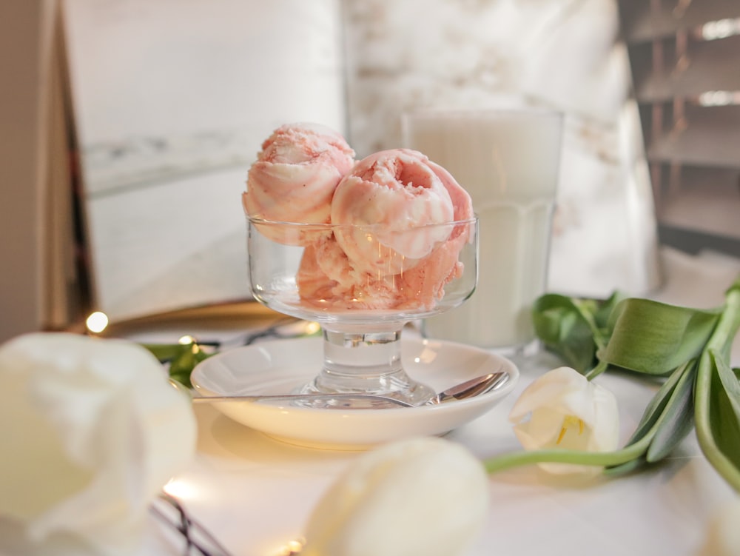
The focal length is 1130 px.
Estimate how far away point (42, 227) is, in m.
0.69
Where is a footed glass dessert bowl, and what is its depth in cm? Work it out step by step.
Position in the image: (362, 292)
Edges: (251, 285), (467, 298)
Apparent size = sqrt((467 - 251)^2 + (298 - 285)^2) = 216 px
Actual size ≈ 9.3 cm
Distance = focal length * actual size / apparent size = 1130 * 9.3 / 216 = 48.7 cm
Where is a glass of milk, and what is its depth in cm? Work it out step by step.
Position in the image: (502, 211)
Edges: (493, 111), (506, 351)
Apparent size = sqrt((506 - 493)^2 + (351 - 111)^2) = 240 px
Actual size ≈ 13.1 cm
Distance = focal length * actual size / apparent size = 1130 * 13.1 / 240 = 61.7 cm
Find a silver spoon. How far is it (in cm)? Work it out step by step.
Position in the image: (439, 399)
Edges: (194, 401), (508, 379)
Apparent size = sqrt((508 - 194)^2 + (401 - 379)^2) = 315 px
Actual size ≈ 13.5 cm
Distance = focal length * actual size / apparent size = 1130 * 13.5 / 315 = 48.4 cm
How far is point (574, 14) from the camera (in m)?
0.77
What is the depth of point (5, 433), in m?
0.35
